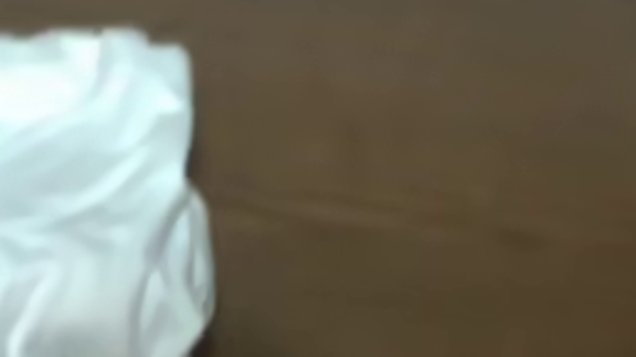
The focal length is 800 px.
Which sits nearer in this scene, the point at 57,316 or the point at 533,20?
the point at 57,316

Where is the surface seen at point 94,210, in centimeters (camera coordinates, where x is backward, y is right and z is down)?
(-26.0, -7.3, 1.0)

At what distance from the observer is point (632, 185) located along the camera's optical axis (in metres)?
0.396

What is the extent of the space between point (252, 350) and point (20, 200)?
10.1 cm

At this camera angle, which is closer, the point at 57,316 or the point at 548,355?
the point at 57,316

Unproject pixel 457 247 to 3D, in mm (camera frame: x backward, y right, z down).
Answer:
(-352, 60, 30)

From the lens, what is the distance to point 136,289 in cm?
24.2

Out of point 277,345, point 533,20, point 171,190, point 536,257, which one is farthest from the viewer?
point 533,20

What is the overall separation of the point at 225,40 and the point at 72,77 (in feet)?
0.418

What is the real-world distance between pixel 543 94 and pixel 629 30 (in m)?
0.107

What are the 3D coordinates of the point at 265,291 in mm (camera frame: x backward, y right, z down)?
(-321, -21, 45)

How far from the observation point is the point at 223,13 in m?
0.466

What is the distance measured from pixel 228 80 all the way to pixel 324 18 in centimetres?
8.7

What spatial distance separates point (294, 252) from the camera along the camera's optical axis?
1.110 ft

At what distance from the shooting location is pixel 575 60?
473mm

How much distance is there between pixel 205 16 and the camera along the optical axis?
1.514 feet

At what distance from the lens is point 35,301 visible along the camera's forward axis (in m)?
0.236

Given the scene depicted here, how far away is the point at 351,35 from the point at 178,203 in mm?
226

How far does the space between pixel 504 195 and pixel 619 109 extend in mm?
110

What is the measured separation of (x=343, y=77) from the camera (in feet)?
1.419

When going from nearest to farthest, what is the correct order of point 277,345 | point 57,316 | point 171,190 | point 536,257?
point 57,316
point 171,190
point 277,345
point 536,257

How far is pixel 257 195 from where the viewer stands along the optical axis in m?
0.360

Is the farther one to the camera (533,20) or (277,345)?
(533,20)
